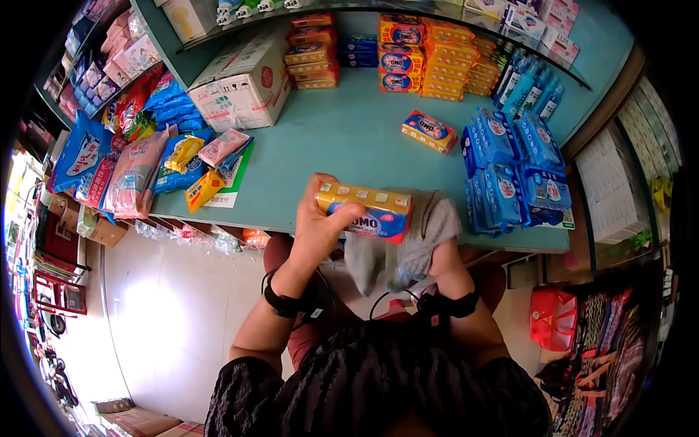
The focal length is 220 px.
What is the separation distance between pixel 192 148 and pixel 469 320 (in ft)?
2.290

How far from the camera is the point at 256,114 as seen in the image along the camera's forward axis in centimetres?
45.8

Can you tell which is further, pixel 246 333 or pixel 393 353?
pixel 246 333

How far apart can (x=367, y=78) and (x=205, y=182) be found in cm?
52.0

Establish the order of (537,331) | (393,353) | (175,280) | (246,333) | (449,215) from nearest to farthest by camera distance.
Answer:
(449,215) → (393,353) → (246,333) → (537,331) → (175,280)

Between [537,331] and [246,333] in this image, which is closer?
[246,333]

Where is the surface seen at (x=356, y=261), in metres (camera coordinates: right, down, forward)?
(0.018, 0.069, 0.410)

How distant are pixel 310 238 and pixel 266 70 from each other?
0.411 metres

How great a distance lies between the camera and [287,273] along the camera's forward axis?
0.936 ft

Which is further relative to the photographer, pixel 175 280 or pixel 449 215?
pixel 175 280

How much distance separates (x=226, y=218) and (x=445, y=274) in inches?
17.50

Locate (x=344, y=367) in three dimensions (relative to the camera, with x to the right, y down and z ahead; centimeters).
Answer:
(-0.3, 17.4, 23.2)

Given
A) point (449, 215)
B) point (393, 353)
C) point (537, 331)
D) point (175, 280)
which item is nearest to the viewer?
point (449, 215)

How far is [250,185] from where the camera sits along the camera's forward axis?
0.464 metres

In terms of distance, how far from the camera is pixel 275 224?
0.467m

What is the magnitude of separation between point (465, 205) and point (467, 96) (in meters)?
0.403

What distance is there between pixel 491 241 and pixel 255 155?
1.821 feet

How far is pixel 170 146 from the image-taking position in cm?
46.8

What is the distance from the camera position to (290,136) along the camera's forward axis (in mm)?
494

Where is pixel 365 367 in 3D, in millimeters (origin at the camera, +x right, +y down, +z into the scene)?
(23, 177, 237)

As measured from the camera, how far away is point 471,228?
377 mm

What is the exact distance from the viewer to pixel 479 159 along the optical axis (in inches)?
14.41

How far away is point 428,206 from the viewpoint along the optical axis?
0.270 metres
